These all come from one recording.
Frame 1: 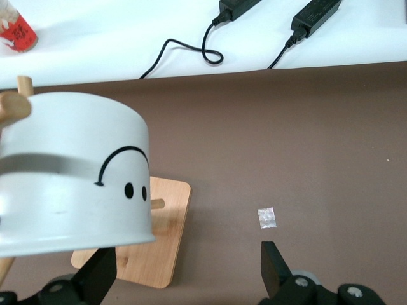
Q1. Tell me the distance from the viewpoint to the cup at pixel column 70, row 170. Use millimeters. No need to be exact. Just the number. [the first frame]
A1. 123

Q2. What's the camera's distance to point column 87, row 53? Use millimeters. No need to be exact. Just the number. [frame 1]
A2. 555

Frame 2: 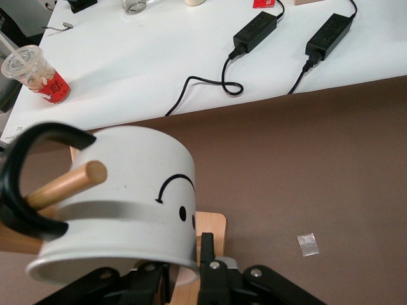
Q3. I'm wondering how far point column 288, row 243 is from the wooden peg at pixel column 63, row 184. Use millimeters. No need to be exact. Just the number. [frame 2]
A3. 344

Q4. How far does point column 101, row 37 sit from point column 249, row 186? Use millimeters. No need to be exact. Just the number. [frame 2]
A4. 640

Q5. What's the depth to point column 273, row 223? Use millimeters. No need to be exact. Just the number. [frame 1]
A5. 372

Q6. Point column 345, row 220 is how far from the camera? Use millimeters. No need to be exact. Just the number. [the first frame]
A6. 363

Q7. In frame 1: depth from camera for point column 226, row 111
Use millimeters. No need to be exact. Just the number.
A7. 453

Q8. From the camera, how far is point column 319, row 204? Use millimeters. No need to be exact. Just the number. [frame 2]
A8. 384

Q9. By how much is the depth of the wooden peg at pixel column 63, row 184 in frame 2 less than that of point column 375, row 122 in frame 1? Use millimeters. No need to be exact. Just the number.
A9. 311

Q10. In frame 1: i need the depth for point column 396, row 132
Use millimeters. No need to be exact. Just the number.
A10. 404

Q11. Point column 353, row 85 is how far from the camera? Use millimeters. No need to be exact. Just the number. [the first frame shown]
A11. 444

